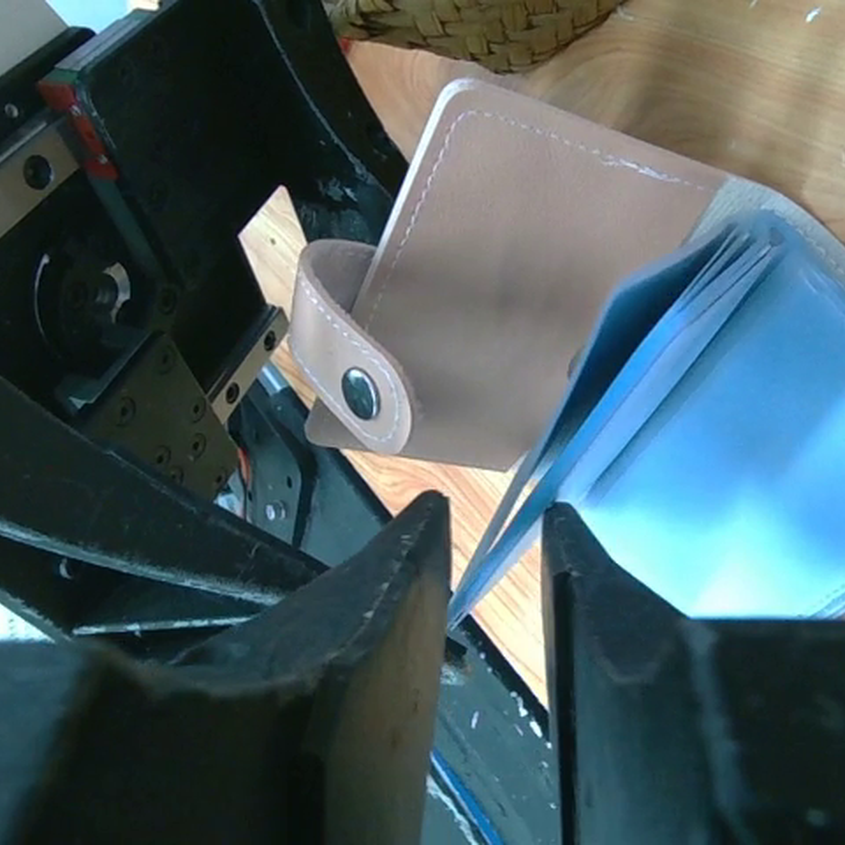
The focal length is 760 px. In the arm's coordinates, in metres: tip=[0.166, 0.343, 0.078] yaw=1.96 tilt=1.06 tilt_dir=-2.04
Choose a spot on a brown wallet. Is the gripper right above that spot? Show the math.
Brown wallet: at (544, 203)
Spot straight below the gripper: (656, 471)
Error right in the picture ≈ 0.004 m
Error up in the picture ≈ 0.059 m
Picture right, in the arm's axes = (cos(yaw), sin(yaw)) = (cos(1.96), sin(1.96)) = (-0.379, 0.925)
Picture up, in the arm's axes = (-sin(yaw), cos(yaw)) = (-0.925, -0.379)
Move = error right × picture right + error up × picture up = 0.004 × (-0.379, 0.925) + 0.059 × (-0.925, -0.379) = (-0.056, -0.019) m
Target = tip + move = (0.166, 0.343) + (-0.056, -0.019) = (0.110, 0.324) m
Length of the move = √((-0.056)² + (-0.019)²) = 0.059 m
Lined up (within 0.02 m)? 0.059 ≥ 0.02, so no
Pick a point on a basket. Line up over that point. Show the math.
Basket: at (502, 34)
Spot straight below the gripper: (656, 471)
Error right in the picture ≈ -0.041 m
Error up in the picture ≈ 0.105 m
Picture right, in the arm's axes = (cos(yaw), sin(yaw)) = (cos(1.96), sin(1.96)) = (-0.379, 0.925)
Picture up, in the arm's axes = (-sin(yaw), cos(yaw)) = (-0.925, -0.379)
Move = error right × picture right + error up × picture up = -0.041 × (-0.379, 0.925) + 0.105 × (-0.925, -0.379) = (-0.082, -0.078) m
Target = tip + move = (0.166, 0.343) + (-0.082, -0.078) = (0.084, 0.265) m
Length of the move = √((-0.082)² + (-0.078)²) = 0.113 m
Lined up before moving (within 0.02 m)? 0.113 ≥ 0.02, so no
